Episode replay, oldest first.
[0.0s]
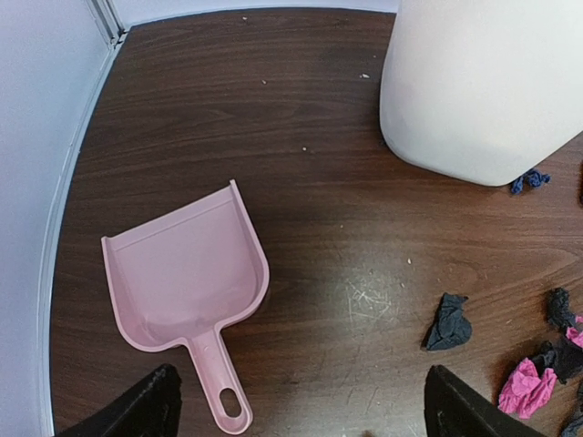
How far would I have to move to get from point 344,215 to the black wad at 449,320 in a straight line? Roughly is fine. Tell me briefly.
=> Close to 14cm.
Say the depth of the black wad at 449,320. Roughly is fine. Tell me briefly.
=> About 24cm from the camera.
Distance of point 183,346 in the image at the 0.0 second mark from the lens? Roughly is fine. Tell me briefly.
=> 24cm from the camera.
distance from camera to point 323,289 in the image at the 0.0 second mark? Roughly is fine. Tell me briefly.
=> 26cm or so.
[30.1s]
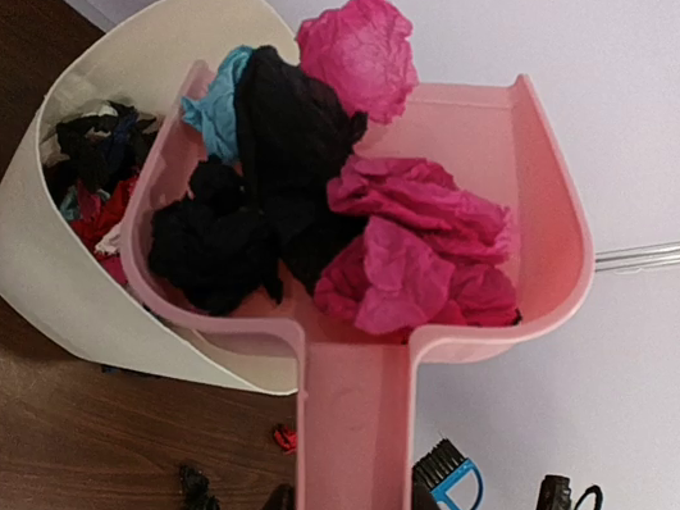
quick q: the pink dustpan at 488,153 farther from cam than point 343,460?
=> Yes.
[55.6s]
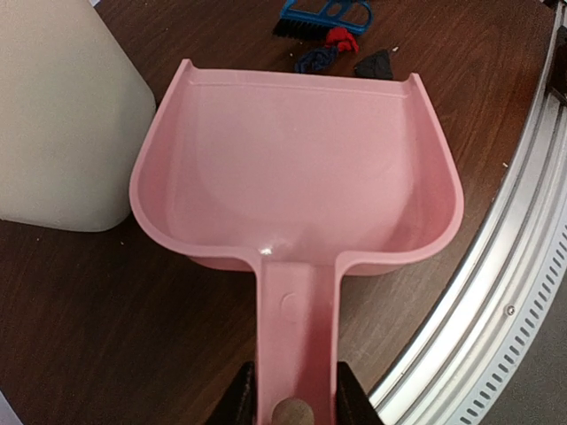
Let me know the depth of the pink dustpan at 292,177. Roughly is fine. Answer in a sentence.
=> The camera is 14cm from the pink dustpan at 292,177.
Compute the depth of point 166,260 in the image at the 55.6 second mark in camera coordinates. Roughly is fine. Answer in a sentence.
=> It's about 28cm away.
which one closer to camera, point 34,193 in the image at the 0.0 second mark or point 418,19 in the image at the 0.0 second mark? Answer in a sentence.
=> It's point 418,19 in the image at the 0.0 second mark.
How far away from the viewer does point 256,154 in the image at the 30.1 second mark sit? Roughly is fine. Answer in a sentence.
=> Its depth is about 12cm.
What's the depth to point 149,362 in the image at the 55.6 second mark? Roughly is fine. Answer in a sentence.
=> That's 26cm.
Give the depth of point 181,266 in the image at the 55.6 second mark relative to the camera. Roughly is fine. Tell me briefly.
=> 27cm.
